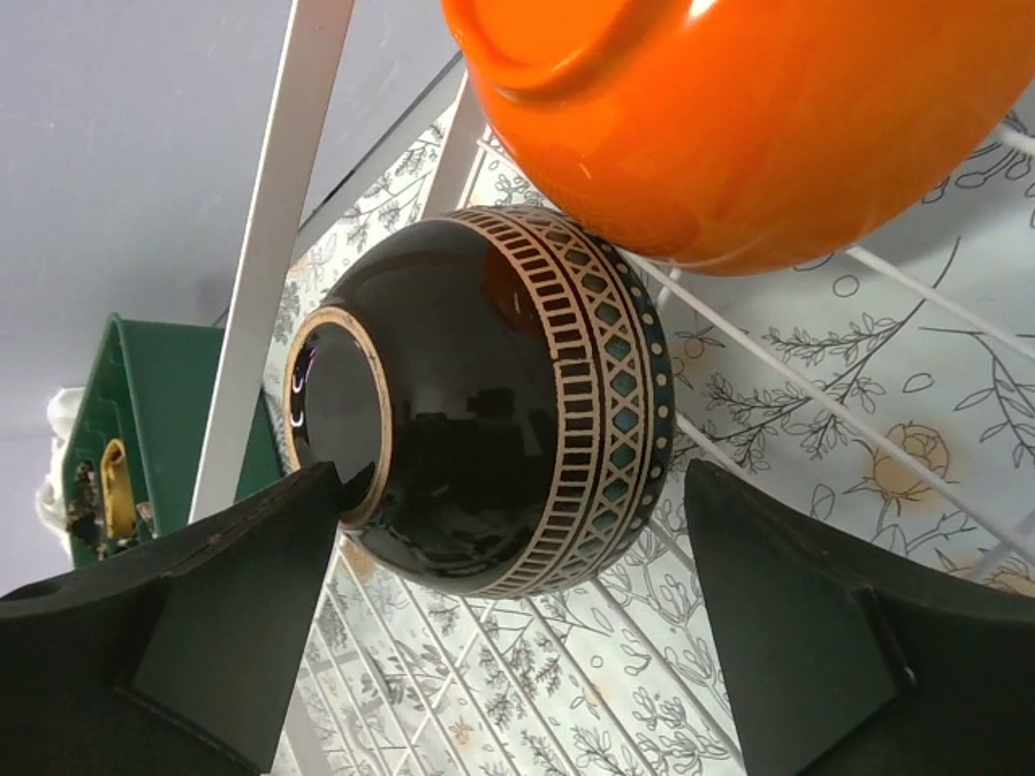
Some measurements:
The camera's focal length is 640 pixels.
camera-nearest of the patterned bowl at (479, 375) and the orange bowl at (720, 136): orange bowl
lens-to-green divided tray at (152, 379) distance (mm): 391
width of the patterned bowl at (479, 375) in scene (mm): 94
